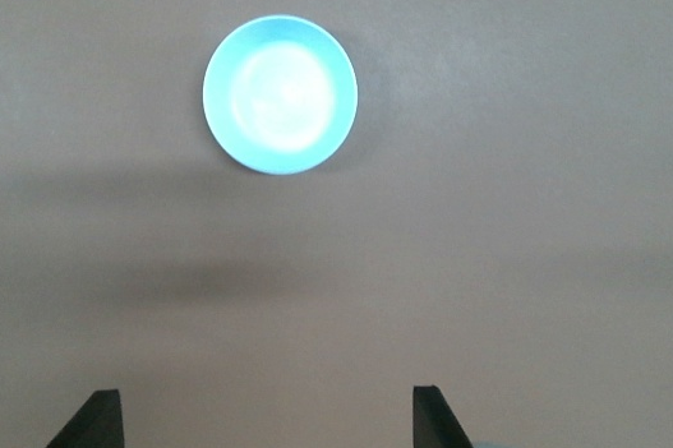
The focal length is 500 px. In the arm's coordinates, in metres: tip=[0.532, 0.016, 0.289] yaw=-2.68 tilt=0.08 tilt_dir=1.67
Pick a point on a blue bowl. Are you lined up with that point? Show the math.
Blue bowl: pixel (280, 93)
Spot straight below the gripper: (294, 223)
Gap right in the image ≈ -0.010 m
Gap up in the image ≈ 0.114 m
Image right, in the arm's axes = (cos(yaw), sin(yaw)) = (cos(-2.68), sin(-2.68)) = (-0.895, -0.445)
Image up, in the arm's axes = (-sin(yaw), cos(yaw)) = (0.445, -0.895)
Move = gap right × image right + gap up × image up = -0.010 × (-0.895, -0.445) + 0.114 × (0.445, -0.895) = (0.060, -0.098) m
New position = tip + move = (0.532, 0.016) + (0.060, -0.098) = (0.592, -0.082) m
Length of the move = √(0.060² + (-0.098)²) = 0.115 m
Lined up (within 0.02 m)? 0.115 ≥ 0.02, so no
